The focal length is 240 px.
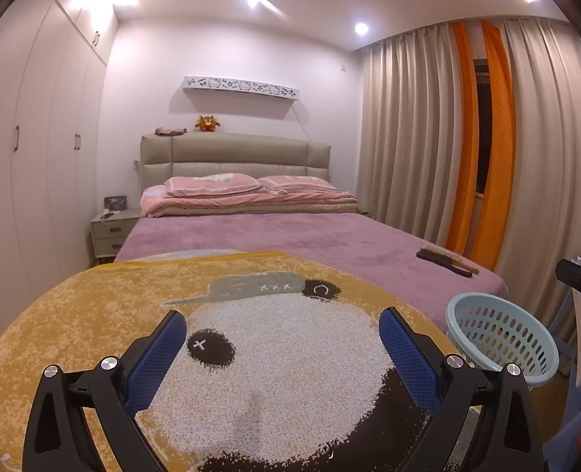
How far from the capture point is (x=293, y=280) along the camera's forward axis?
35.2 centimetres

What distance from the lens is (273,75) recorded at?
211.8 cm

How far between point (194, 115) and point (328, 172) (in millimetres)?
1510

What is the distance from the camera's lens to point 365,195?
267.7 centimetres

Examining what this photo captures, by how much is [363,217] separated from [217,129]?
1565 mm

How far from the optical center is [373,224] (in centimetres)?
168.0

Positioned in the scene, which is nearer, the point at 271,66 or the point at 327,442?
the point at 327,442

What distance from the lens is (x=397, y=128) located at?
2127 millimetres

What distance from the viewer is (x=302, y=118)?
2420 mm

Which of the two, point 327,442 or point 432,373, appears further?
point 327,442

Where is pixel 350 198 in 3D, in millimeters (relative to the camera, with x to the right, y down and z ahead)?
(516, -328, 2035)

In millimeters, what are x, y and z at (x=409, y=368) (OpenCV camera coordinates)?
(47, 51, 75)

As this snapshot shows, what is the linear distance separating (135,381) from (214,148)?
217.4 centimetres

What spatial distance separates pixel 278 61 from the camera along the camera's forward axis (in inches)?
82.18

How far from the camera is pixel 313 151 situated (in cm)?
241.3

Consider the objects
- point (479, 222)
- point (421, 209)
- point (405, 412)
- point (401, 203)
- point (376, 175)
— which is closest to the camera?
point (405, 412)

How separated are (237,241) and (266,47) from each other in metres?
2.228

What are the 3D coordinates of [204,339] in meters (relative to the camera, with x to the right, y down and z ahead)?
(-0.088, 0.106, 0.220)

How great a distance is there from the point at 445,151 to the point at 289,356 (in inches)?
83.26

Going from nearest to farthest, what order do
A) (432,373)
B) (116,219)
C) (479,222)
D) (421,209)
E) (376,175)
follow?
(432,373), (479,222), (116,219), (421,209), (376,175)

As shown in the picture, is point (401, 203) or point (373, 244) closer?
point (373, 244)

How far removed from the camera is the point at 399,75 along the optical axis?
1.915 meters

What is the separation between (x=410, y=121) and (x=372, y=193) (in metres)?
0.928
